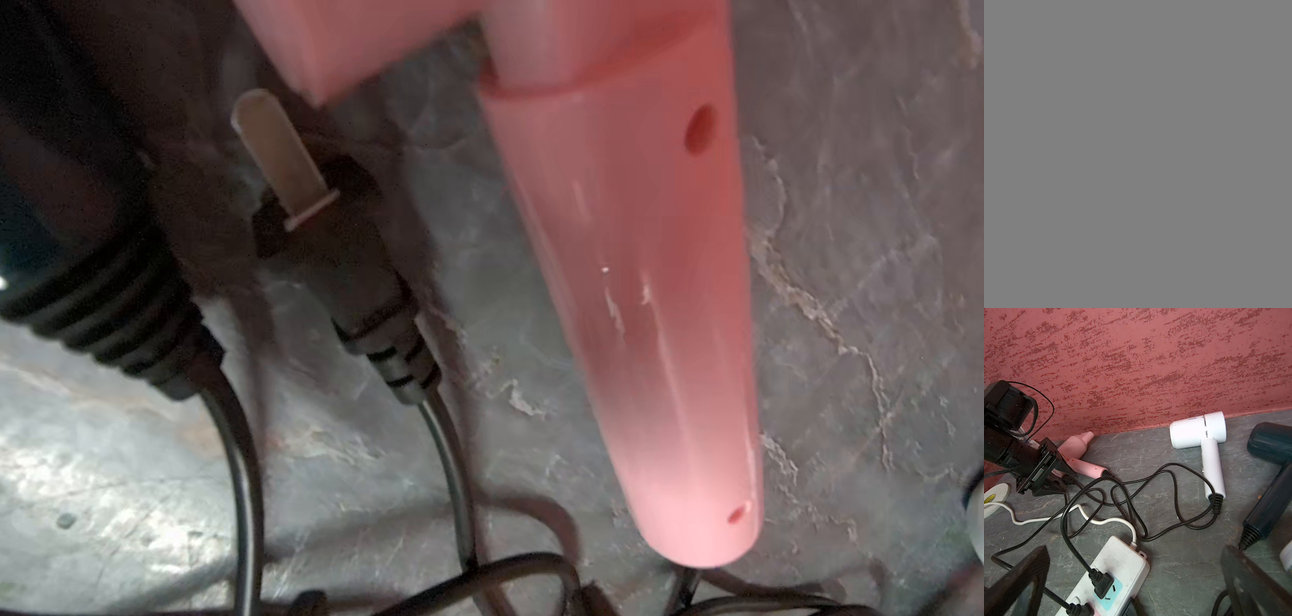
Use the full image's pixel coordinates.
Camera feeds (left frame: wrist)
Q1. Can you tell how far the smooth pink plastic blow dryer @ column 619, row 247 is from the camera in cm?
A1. 7.8 centimeters

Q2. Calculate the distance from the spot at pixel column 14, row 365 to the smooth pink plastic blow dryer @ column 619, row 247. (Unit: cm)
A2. 9.9 centimeters

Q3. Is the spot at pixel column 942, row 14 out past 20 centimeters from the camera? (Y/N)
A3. N

